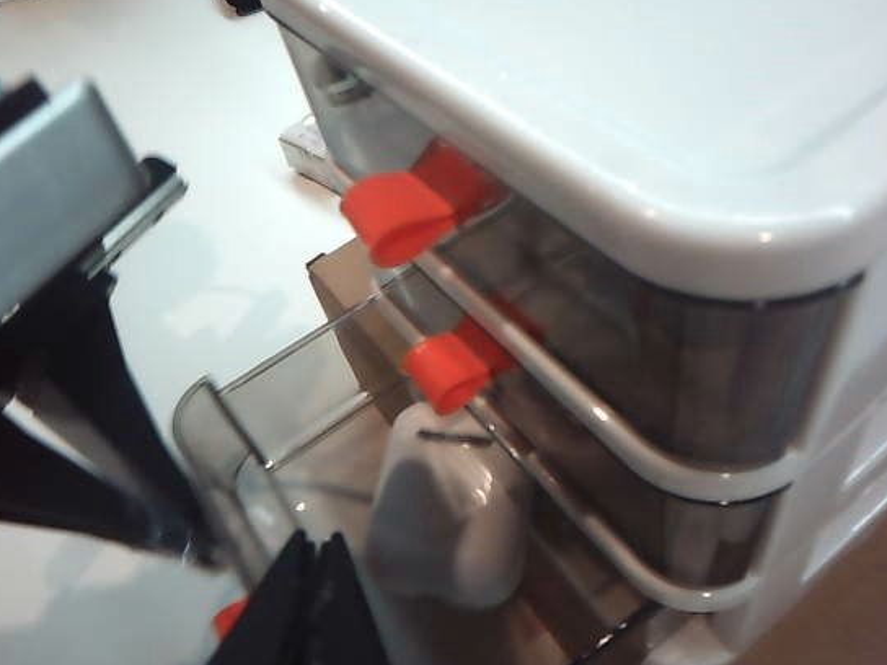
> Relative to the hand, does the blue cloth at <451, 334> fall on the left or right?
No blue cloth visible
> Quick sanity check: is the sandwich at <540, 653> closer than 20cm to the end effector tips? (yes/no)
Not found
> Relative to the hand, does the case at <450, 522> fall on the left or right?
Right
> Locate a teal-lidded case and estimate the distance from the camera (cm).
Not in the image
